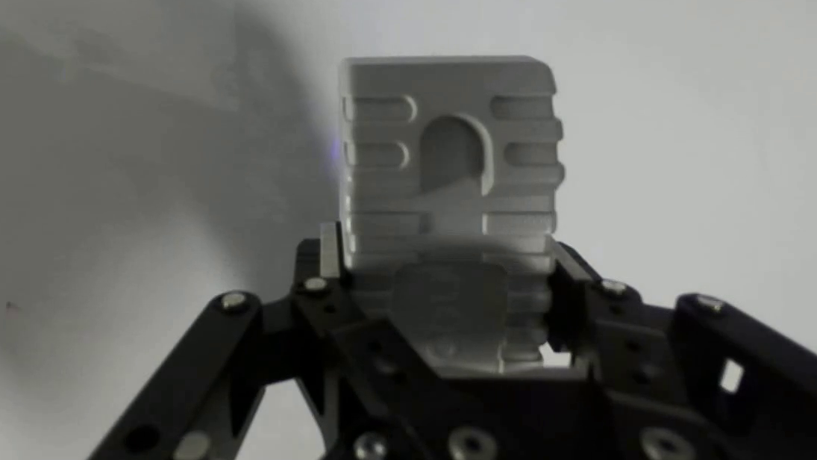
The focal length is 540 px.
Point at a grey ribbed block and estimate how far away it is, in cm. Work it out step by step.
Location: (448, 215)
Opposite edges: (341, 213), (554, 214)
Apparent size = sqrt((554 - 341)^2 + (214 - 213)^2) = 213 px
True size ≈ 5.3 cm
Distance = focal length * true size / apparent size = 540 * 5.3 / 213 = 13.4 cm
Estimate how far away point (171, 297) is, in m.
0.296
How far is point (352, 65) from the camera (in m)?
0.133
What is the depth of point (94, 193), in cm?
29.4
